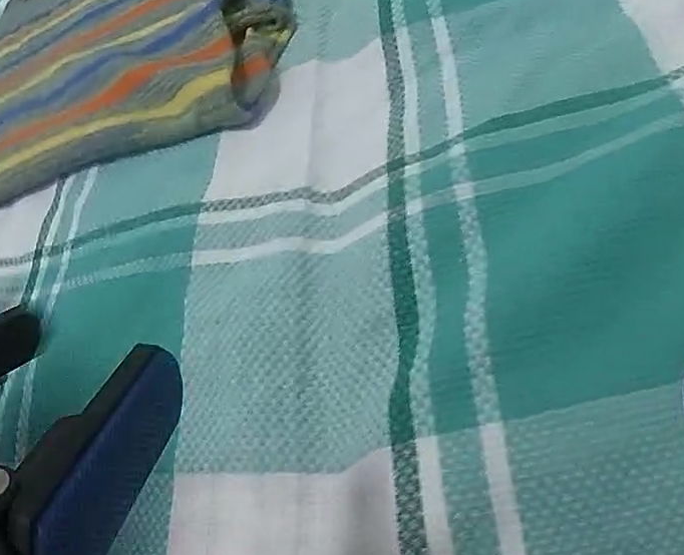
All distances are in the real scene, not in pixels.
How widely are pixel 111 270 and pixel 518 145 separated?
0.162 meters

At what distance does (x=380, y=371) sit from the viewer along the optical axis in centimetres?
17.4

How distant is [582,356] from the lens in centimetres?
15.1

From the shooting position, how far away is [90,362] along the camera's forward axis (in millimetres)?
215

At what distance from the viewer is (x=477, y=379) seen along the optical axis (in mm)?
161

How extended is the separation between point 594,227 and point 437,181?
55mm

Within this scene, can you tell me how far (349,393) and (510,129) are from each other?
101 millimetres

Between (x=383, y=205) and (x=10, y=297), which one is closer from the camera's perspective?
(x=383, y=205)

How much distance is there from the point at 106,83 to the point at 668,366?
292 mm

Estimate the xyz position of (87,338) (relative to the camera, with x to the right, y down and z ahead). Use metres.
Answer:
(-0.098, 0.026, 0.222)

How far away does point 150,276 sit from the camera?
22.6cm

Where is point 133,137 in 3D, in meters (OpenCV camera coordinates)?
(-0.097, -0.061, 0.268)

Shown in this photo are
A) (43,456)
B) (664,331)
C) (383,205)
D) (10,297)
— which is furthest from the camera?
(10,297)

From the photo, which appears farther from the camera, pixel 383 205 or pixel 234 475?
pixel 383 205

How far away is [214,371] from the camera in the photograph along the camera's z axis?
0.642ft

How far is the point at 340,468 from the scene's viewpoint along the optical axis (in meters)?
0.165

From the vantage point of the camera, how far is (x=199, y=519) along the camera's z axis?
171 mm
